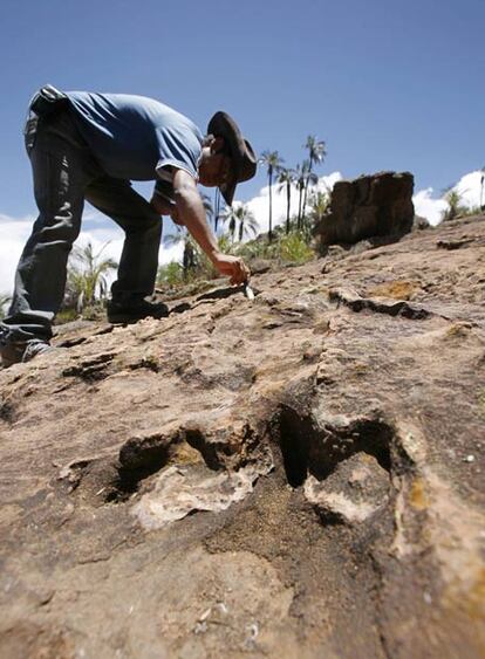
the wide-brimmed hat seen at <233, 152> major axis length - 0.37 m.
viewer distance to the wide-brimmed hat seen at <233, 152> - 2.35 m.
width of the hiking boot seen at <135, 310> - 0.09 m.
